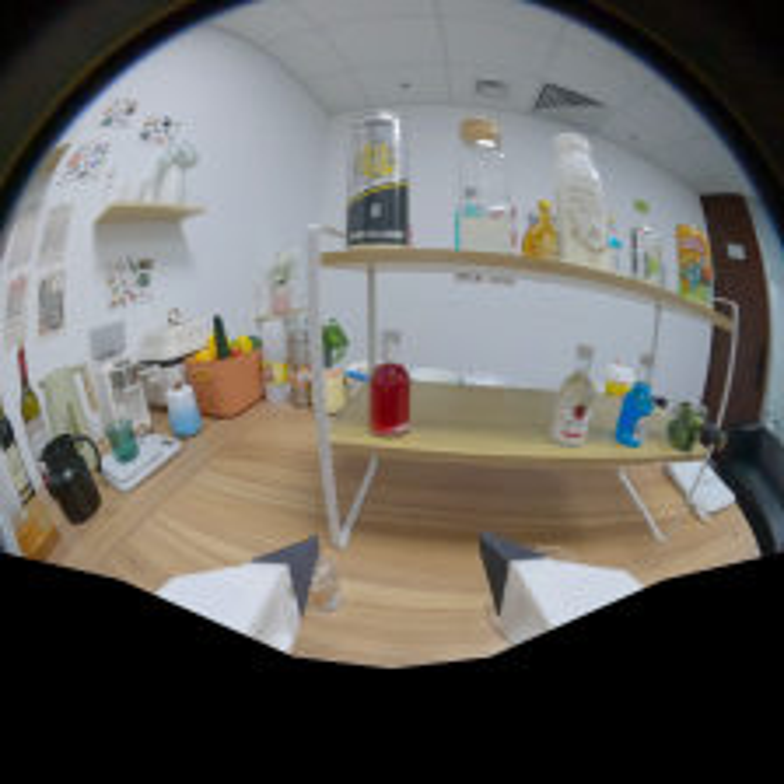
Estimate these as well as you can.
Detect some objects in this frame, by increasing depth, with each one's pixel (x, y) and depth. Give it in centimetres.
white bottle: [579, 190]; 18.1 cm
clear glass bottle: [484, 173]; 19.7 cm
black beverage can: [379, 194]; 21.1 cm
small glass jar: [327, 582]; 23.8 cm
blue liquid bottle: [635, 411]; 24.3 cm
clear glass bottle: [575, 400]; 24.8 cm
red liquid bottle: [390, 386]; 27.4 cm
clear glass bottle: [540, 239]; 30.1 cm
two-tier wooden shelf rack: [509, 428]; 30.6 cm
blue white bottle: [183, 418]; 56.9 cm
orange basket: [232, 386]; 66.6 cm
white bottle: [274, 348]; 73.5 cm

